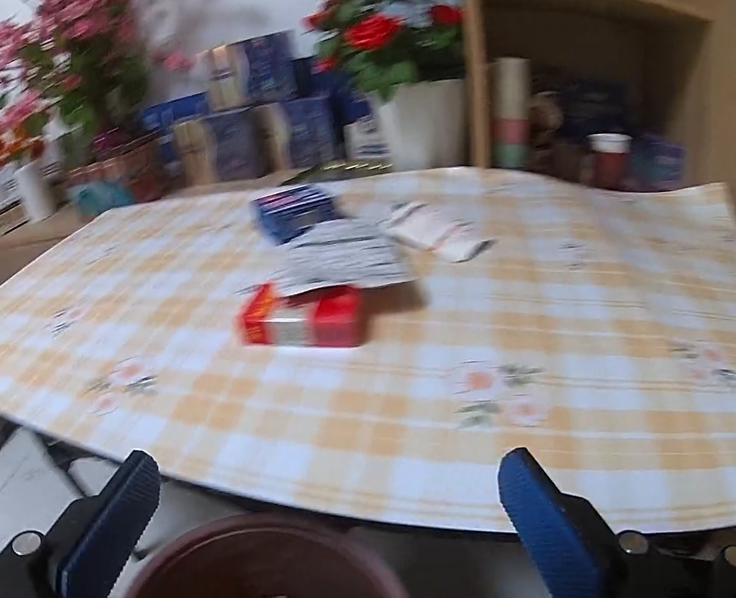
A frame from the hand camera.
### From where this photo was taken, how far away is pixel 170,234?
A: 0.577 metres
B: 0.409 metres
A

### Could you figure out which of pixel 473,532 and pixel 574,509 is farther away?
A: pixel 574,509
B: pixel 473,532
B

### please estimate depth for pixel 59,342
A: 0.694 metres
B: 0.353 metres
B

